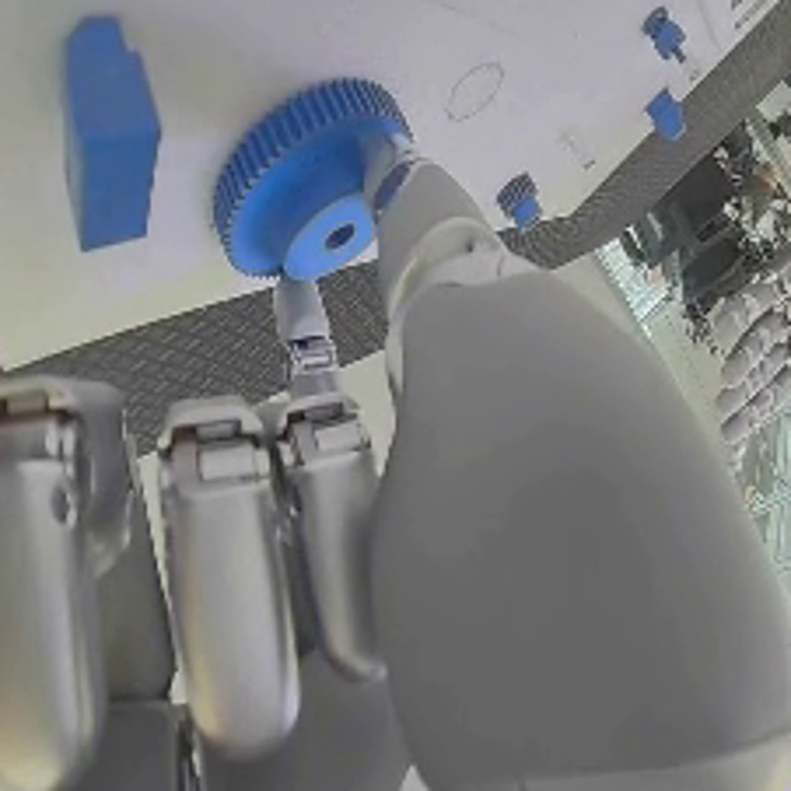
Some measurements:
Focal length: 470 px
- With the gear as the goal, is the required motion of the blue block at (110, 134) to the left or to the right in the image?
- right
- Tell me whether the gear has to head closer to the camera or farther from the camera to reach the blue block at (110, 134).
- closer
